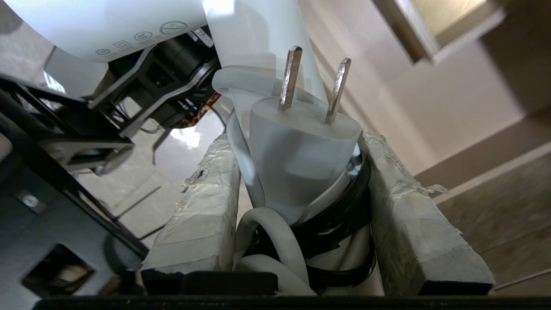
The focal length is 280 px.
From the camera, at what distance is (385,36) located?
0.548 metres

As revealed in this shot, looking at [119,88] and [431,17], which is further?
[119,88]

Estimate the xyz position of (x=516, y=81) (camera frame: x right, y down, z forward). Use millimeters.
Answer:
(468, -148, 540)

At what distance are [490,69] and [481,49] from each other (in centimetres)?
4.3

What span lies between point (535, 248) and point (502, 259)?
2.19 inches

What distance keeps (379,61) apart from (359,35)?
0.068 meters

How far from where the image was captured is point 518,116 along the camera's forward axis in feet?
1.849

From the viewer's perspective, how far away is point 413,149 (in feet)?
2.076

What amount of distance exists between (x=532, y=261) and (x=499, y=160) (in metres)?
0.191

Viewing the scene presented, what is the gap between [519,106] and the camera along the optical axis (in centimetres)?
55.6

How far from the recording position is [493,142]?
58.7 cm

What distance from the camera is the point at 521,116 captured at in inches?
22.17

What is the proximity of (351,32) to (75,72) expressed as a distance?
0.711 meters

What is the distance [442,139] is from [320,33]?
35.2 cm

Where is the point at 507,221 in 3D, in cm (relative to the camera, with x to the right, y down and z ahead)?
(47.9, 13.5, 57.4)

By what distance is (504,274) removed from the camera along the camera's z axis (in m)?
0.504

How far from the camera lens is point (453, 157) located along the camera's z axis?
625 mm

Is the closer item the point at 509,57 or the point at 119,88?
the point at 509,57

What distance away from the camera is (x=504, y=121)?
57.2 centimetres

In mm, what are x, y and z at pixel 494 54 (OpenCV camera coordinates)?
(418, -197, 530)
